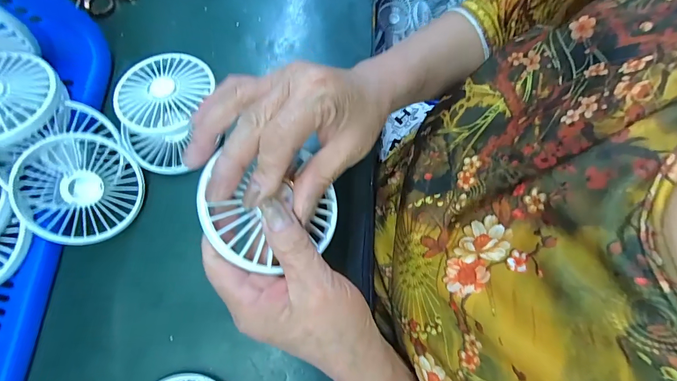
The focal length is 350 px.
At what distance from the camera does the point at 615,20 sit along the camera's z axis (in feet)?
0.561

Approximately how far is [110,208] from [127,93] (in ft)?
0.335

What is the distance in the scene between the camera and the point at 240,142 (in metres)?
0.187

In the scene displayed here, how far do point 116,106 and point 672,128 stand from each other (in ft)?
1.201

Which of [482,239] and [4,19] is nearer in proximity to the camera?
[482,239]

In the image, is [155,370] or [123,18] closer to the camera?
[155,370]

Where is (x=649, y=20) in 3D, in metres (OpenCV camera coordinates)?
(0.145, -0.079, 0.163)

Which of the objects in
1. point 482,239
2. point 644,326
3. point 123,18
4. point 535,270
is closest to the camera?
point 644,326

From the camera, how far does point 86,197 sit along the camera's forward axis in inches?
11.20

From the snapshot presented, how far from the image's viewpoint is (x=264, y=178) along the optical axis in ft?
0.626

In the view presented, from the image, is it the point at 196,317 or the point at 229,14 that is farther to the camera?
the point at 229,14

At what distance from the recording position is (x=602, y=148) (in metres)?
0.157

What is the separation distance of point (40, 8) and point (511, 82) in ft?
1.193

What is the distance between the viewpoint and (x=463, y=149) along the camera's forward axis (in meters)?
0.233

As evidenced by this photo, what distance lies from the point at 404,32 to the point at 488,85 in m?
0.767

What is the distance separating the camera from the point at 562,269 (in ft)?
0.522

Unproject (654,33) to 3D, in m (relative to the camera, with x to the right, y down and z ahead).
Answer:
(0.147, -0.073, 0.163)

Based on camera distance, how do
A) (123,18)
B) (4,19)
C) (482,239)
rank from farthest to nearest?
(123,18)
(4,19)
(482,239)

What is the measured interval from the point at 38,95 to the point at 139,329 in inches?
8.01

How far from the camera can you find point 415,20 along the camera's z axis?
0.912 metres

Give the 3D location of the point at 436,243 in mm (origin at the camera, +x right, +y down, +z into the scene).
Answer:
(63, 34, 226)

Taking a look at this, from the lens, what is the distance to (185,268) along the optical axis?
305 millimetres

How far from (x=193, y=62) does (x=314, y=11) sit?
13.2 centimetres
